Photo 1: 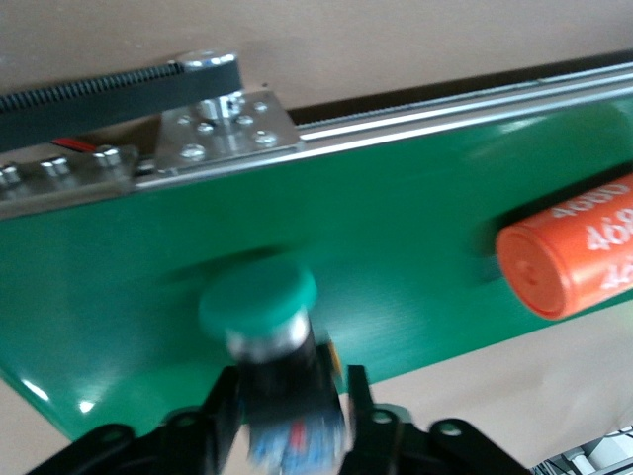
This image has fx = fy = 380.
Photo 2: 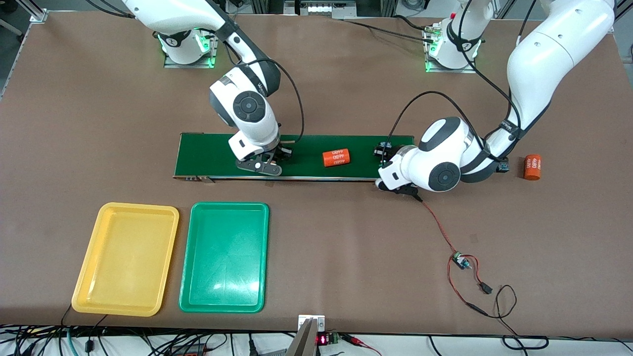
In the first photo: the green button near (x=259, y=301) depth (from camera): 12.7 centimetres
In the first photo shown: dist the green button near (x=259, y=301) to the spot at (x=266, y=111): 7.9 centimetres
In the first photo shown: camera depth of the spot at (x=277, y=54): 17.3 centimetres
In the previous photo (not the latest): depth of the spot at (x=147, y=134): 17.2 centimetres
